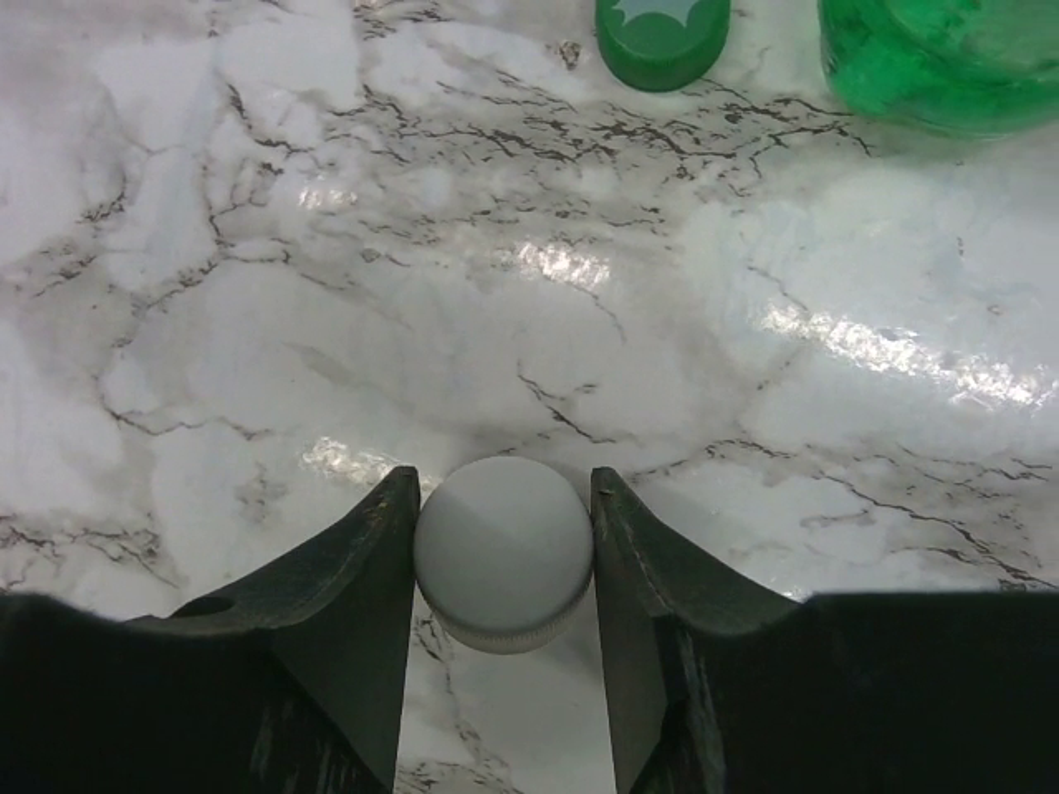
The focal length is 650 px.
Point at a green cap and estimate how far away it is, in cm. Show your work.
Pixel: (659, 45)
Endpoints: (599, 45), (723, 45)
Size in the image = 723 − 599 = 124 px
Real size ≈ 2.8 cm
Depth = focal length × real size ÷ size in the image = 650 × 2.8 ÷ 124 = 14.7 cm
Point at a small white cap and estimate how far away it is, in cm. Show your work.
Pixel: (505, 528)
Endpoints: (503, 457), (503, 652)
Size in the image = 652 − 457 = 195 px
Real size ≈ 4.0 cm
Depth = focal length × real size ÷ size in the image = 650 × 4.0 ÷ 195 = 13.3 cm
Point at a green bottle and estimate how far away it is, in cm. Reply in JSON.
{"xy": [968, 66], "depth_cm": 10.5}
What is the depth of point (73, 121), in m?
0.185
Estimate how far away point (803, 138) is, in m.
0.146
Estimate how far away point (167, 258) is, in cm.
18.1
